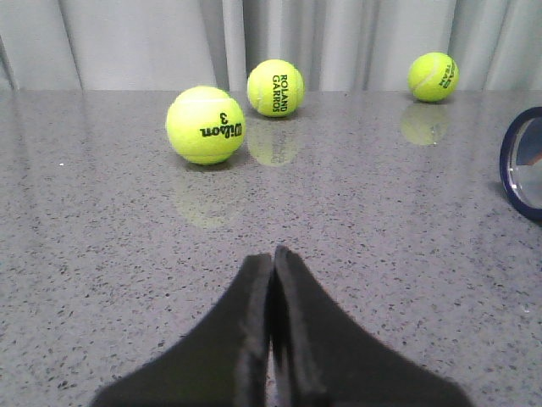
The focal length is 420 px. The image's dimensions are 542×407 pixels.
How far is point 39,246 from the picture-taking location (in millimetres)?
263

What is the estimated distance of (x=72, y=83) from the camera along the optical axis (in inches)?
24.11

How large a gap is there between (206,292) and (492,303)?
0.496 feet

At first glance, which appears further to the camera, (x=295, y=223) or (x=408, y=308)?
(x=295, y=223)

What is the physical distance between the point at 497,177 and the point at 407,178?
0.08 metres

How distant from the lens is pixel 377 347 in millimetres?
67

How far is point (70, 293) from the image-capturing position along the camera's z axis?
224 mm

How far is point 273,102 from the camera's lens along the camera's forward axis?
1.591 feet

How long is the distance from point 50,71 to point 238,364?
651mm

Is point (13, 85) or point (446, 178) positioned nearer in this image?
point (446, 178)

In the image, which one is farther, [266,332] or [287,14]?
[287,14]

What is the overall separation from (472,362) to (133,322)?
0.519 feet

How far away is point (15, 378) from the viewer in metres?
0.18

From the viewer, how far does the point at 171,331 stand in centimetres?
20.1

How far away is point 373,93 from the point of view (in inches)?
24.98

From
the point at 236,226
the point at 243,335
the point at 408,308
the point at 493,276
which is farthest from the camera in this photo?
the point at 236,226

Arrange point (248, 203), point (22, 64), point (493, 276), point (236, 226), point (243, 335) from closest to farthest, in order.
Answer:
point (243, 335)
point (493, 276)
point (236, 226)
point (248, 203)
point (22, 64)

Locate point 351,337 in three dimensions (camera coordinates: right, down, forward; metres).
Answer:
(0.013, 0.025, 0.070)

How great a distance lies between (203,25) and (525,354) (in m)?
0.55

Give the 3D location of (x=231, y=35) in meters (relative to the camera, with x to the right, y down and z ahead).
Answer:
(-0.057, -0.215, 0.596)

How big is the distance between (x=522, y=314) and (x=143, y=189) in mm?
266

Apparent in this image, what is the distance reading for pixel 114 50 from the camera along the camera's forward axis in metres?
0.59

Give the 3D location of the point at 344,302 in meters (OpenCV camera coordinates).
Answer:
(0.038, 0.061, 0.220)
